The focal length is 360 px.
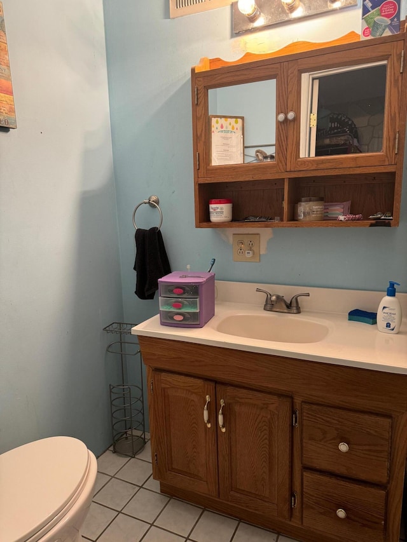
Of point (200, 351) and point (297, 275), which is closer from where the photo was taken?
point (200, 351)

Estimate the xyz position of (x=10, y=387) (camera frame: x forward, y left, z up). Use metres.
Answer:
(1.41, 0.76, -0.46)

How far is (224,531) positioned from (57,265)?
4.34 ft

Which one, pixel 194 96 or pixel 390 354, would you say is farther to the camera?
pixel 194 96

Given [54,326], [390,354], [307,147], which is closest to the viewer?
[390,354]

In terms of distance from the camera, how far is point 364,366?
1.09m

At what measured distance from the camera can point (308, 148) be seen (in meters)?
1.34

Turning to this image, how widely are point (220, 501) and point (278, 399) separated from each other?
57 centimetres

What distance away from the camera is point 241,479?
4.61 ft

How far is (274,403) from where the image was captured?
1290mm

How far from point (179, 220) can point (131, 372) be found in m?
0.93

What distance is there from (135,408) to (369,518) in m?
1.30

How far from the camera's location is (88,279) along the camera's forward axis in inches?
70.3

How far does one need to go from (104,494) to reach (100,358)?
24.7 inches

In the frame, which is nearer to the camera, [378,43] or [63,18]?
[378,43]

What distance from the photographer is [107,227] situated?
6.21ft

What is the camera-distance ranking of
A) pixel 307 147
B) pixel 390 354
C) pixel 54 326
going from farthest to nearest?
1. pixel 54 326
2. pixel 307 147
3. pixel 390 354

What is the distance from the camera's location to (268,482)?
1356mm

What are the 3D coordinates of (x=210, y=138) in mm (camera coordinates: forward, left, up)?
(1495, -28, 553)

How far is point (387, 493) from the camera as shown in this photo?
117 centimetres

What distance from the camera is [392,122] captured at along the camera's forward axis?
1202 mm

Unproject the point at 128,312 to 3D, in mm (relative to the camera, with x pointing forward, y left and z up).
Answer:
(2045, 428, -240)

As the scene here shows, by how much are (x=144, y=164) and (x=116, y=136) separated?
0.22 m
